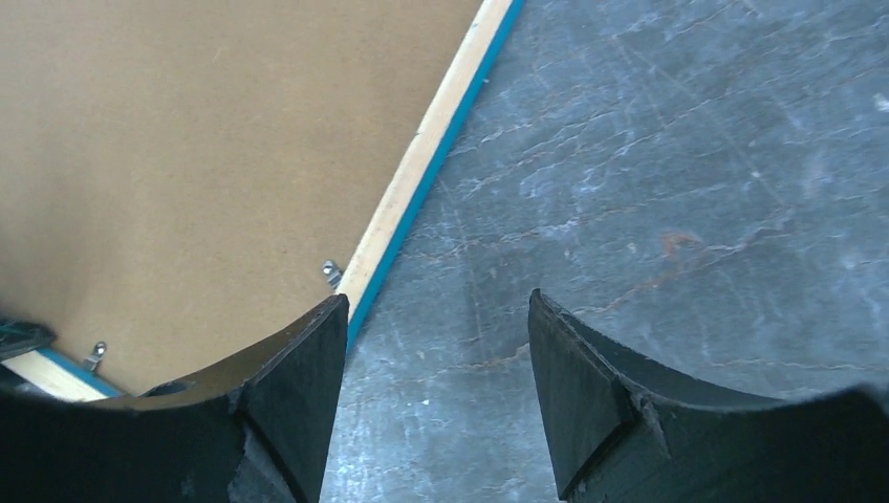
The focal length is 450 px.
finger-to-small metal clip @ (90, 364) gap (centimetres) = 23
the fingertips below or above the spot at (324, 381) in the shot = above
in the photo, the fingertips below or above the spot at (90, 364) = above
